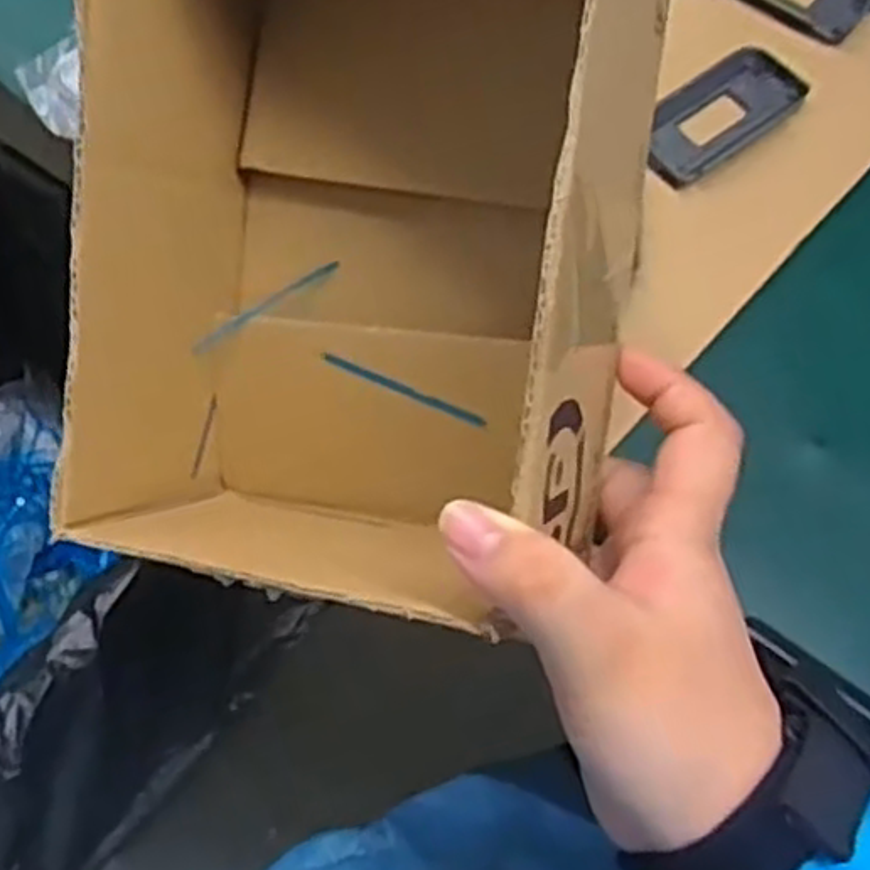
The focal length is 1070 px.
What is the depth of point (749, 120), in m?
0.464
